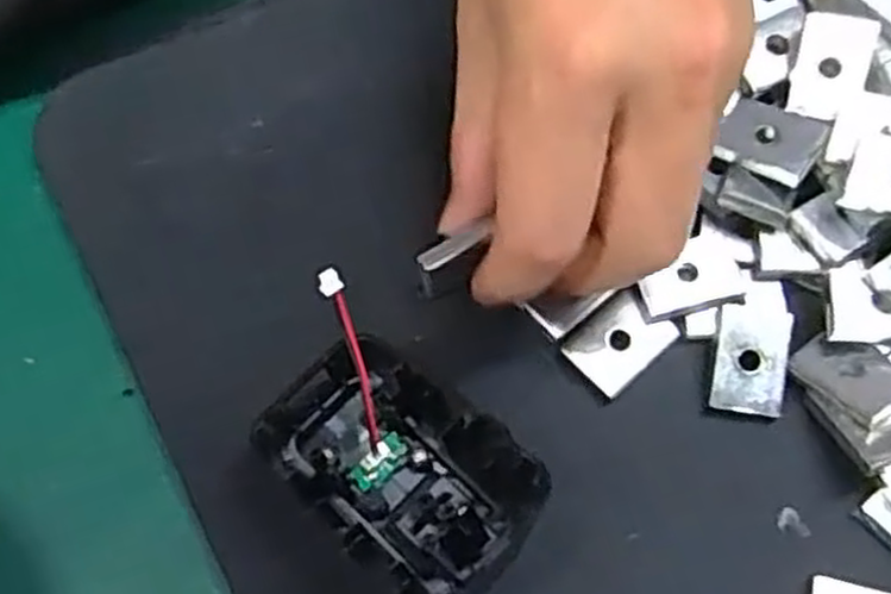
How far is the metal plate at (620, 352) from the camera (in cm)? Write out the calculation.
Edges: (596, 391), (670, 321)
Real size ≈ 2.8 cm
Size in the image = sqrt((670 - 596)^2 + (391 - 321)^2) = 102 px
Focal length ≈ 940 px
Depth = focal length * real size / size in the image = 940 * 2.8 / 102 = 25.8 cm
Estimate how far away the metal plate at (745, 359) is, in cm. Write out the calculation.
Edges: (760, 282), (743, 416)
Real size ≈ 3.6 cm
Size in the image = sqrt((760 - 743)^2 + (416 - 282)^2) = 135 px
Depth = focal length * real size / size in the image = 940 * 3.6 / 135 = 25.1 cm
